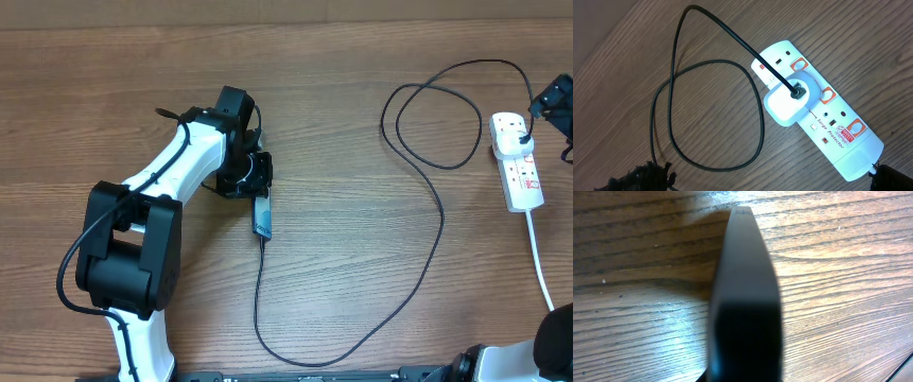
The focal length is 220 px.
Input: Left or right: which way must the jaws travel to line up with the socket near (x=843, y=147)?
Output: Right
Input: How far ahead of the fingertips, along the approach axis, is the socket near (x=843, y=147)? I need it in millimetres.
Output: 146 millimetres
Input: How far must you still advance to be level with the switch near (x=827, y=95)? I need it in millimetres.
Output: 182 millimetres
Input: Relative to the gripper, how far over to the left or right is the switch near (x=827, y=95)? I need it in millimetres.
Output: Right by 73 millimetres
